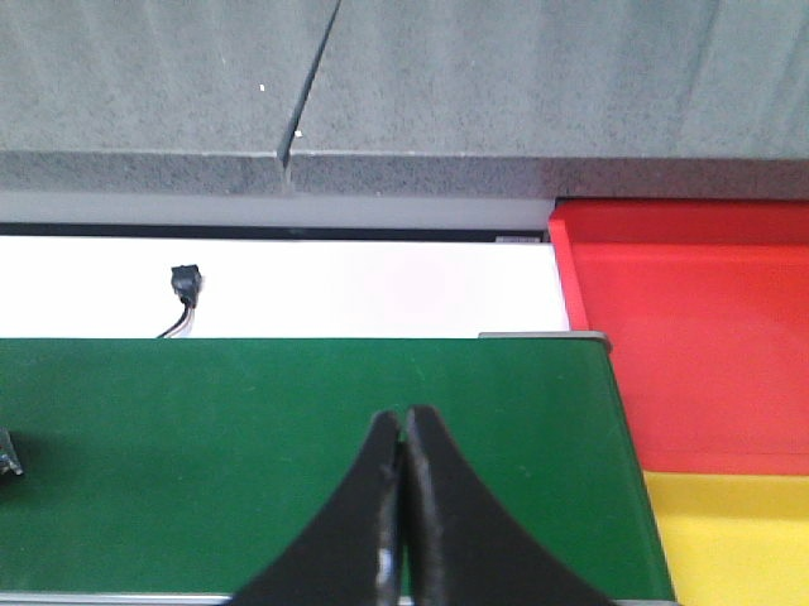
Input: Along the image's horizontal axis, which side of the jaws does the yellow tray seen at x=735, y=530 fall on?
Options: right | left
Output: right
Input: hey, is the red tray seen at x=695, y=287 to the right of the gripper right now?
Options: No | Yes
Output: Yes
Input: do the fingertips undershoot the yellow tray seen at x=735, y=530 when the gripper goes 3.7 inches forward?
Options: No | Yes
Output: Yes
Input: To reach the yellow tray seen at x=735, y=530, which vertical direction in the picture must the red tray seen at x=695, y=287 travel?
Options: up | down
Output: down
